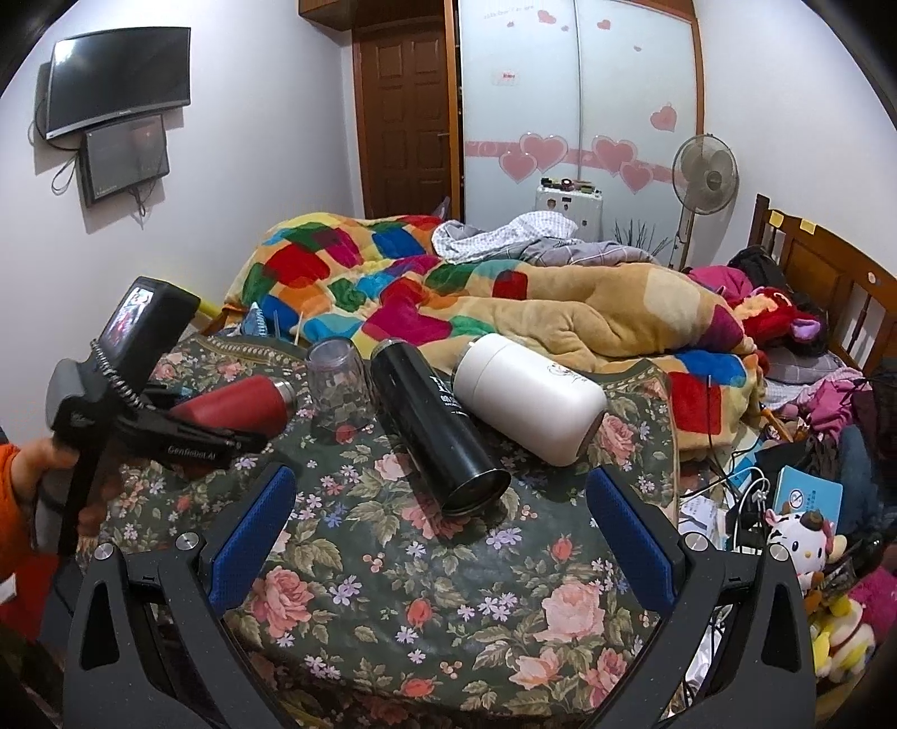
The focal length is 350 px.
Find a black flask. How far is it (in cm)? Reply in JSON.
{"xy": [453, 459], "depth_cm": 25.5}
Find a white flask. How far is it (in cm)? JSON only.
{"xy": [527, 396], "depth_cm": 28.5}
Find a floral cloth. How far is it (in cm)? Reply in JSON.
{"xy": [384, 611], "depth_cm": 21.4}
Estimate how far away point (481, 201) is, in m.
1.96
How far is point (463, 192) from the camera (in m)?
1.95
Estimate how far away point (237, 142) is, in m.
1.29
